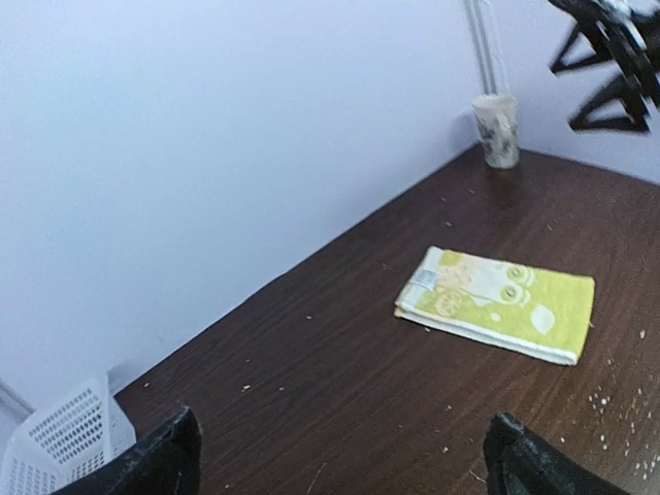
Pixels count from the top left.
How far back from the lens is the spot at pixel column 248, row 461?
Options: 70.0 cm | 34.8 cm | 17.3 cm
34.8 cm
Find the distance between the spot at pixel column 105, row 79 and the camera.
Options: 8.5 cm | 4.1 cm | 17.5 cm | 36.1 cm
36.1 cm
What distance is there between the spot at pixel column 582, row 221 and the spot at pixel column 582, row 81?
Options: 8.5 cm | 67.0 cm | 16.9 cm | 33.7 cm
33.7 cm
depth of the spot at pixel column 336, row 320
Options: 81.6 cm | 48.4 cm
48.4 cm
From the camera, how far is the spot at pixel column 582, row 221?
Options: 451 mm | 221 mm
451 mm
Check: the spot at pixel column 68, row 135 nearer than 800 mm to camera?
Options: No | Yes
Yes
